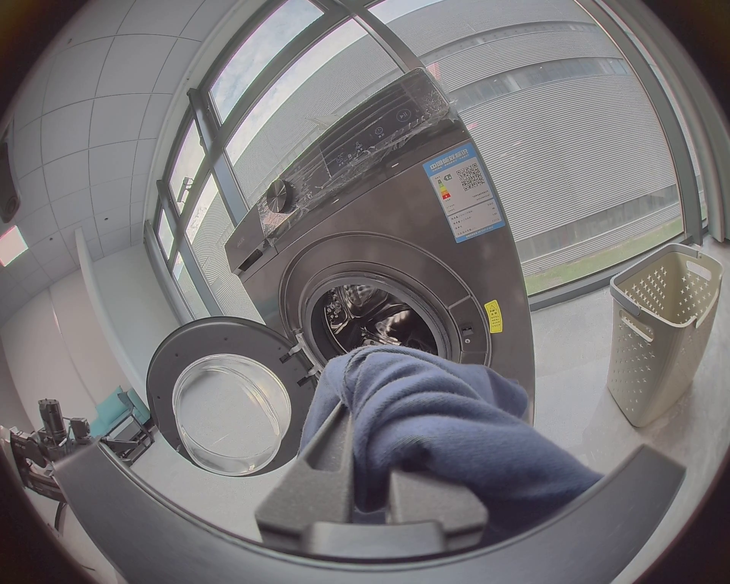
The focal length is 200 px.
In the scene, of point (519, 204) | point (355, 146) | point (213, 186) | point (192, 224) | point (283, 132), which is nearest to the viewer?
point (355, 146)

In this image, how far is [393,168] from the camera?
0.748 ft

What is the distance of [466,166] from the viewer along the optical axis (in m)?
0.20

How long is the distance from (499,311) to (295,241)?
356 mm

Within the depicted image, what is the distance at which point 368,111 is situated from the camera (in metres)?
0.20

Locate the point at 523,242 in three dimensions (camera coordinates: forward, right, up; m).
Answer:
(0.811, 0.797, 0.244)

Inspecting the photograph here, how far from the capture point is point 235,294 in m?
1.90

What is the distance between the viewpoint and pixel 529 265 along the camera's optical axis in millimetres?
839

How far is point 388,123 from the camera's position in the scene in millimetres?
199

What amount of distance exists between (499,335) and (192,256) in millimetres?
3174

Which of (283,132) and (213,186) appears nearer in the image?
(283,132)

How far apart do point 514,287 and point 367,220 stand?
22.7 centimetres

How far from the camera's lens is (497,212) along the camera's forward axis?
202 millimetres

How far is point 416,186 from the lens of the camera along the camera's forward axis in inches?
8.97

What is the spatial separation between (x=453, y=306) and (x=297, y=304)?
1.062 ft

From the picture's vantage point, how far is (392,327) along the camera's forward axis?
73.4cm

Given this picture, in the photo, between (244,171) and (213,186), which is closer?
(244,171)

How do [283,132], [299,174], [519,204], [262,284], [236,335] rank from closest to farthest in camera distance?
[299,174]
[236,335]
[262,284]
[519,204]
[283,132]

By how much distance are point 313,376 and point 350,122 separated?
54.4 cm

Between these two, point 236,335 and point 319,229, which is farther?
point 236,335

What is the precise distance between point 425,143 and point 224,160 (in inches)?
74.49

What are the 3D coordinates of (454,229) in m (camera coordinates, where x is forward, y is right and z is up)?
(0.232, 0.114, 0.079)

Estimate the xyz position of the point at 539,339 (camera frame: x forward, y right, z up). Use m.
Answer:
(0.663, 0.751, -0.210)
